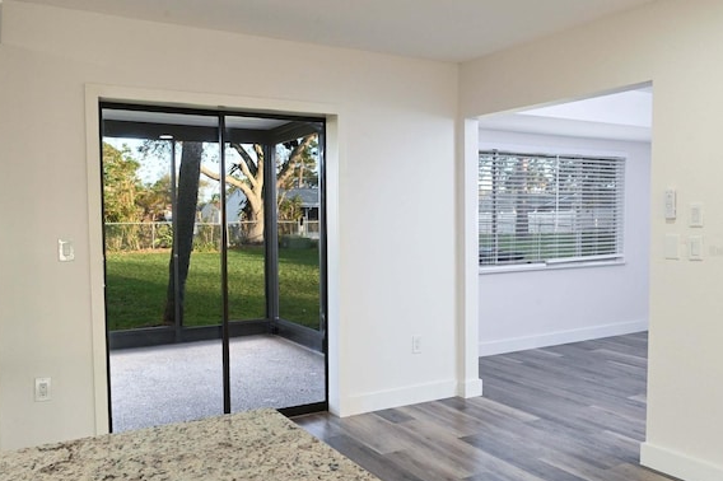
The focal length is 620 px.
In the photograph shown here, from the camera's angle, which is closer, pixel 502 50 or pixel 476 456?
pixel 476 456

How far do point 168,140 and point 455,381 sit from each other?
2.78m

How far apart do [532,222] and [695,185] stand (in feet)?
11.1

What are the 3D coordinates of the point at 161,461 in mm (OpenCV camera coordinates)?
(-407, 448, 1244)

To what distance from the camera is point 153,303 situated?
3.94m

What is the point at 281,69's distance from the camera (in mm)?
4077

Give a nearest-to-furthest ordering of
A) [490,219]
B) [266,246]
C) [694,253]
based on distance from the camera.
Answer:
[694,253] → [266,246] → [490,219]

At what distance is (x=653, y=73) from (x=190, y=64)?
266 centimetres

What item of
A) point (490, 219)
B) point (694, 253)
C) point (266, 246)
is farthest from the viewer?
point (490, 219)

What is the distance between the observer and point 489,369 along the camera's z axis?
568 centimetres

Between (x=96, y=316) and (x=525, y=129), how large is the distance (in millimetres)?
4388

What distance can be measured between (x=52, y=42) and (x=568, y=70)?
3.03 metres

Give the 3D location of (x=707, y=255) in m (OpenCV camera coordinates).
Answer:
(1.76, 0.08, 3.19)

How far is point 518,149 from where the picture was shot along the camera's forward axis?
643 centimetres

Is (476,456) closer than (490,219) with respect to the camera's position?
Yes

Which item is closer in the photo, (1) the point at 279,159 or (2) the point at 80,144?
(2) the point at 80,144

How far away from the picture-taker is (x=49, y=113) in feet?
11.0

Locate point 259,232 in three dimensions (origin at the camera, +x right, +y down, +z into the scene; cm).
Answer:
(-70, -6, 424)

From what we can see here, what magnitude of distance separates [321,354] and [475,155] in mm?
1937

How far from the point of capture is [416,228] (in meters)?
4.64

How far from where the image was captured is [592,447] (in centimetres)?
375

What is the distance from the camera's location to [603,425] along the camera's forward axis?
4.14 m

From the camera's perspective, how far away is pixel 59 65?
3388 mm
